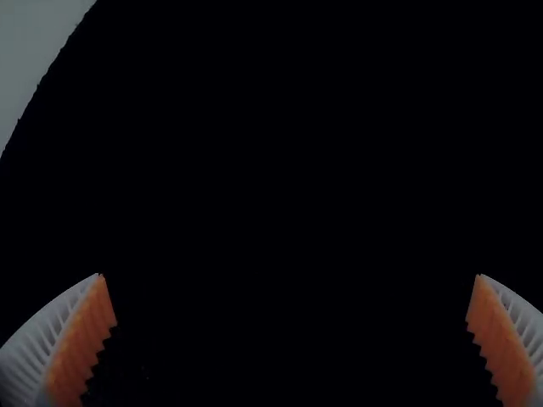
depth to the spot at pixel <83, 343>:
10.1 cm
depth to the spot at pixel <15, 63>:
32.5 cm
depth to the spot at pixel <525, 360>:
9.0 cm
depth to the spot at pixel <19, 380>:
7.9 cm
